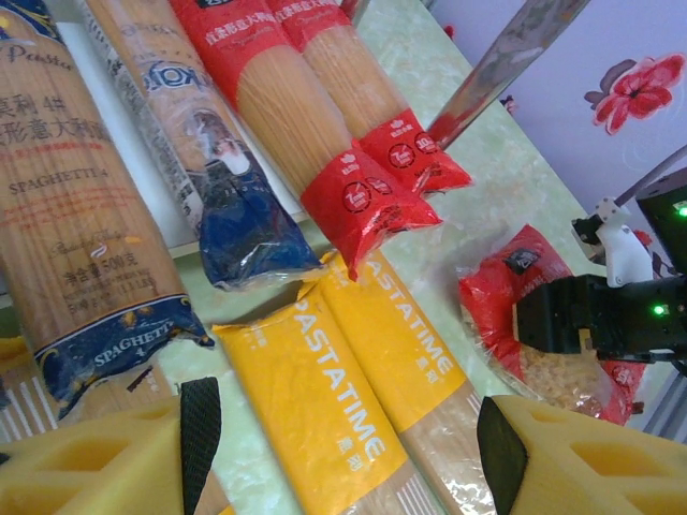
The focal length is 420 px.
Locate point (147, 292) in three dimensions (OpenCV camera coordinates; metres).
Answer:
(-0.099, 0.018, 0.212)

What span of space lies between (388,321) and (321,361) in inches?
2.83

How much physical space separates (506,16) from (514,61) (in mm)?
454

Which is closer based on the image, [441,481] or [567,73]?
[441,481]

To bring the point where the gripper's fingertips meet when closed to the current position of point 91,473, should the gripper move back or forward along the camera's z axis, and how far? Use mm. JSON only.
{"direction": "back", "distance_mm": 36}

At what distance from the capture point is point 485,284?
392mm

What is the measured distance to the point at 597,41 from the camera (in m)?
0.582

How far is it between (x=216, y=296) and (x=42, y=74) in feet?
0.583

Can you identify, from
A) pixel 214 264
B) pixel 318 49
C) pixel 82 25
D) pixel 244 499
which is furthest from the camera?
pixel 318 49

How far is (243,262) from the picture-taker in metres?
0.239

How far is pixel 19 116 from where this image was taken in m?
0.225

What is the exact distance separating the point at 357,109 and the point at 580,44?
0.452m

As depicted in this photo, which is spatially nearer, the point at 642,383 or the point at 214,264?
the point at 214,264

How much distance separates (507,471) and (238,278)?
0.184m

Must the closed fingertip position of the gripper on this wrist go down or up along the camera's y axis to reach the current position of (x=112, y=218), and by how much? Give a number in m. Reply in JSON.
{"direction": "up", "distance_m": 0.050}

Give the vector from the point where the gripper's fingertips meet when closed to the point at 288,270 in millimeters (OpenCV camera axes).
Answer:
(-35, -21, 167)

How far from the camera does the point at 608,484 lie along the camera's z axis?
5.7 cm

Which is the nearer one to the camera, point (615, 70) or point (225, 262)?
point (225, 262)

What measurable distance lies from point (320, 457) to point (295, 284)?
0.137m

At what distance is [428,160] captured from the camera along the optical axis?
333 mm

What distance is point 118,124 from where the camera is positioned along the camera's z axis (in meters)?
0.281

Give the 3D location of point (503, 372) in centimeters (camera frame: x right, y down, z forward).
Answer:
(15.3, 11.1, 40.1)

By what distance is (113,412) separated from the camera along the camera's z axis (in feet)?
0.801

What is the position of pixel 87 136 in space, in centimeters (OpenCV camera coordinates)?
(-14.8, -6.9, 24.1)

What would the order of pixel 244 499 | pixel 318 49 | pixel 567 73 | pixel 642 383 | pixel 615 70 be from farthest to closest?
pixel 567 73 → pixel 615 70 → pixel 642 383 → pixel 318 49 → pixel 244 499

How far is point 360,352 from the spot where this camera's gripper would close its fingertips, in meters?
0.247

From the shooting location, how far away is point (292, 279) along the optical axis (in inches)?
10.73
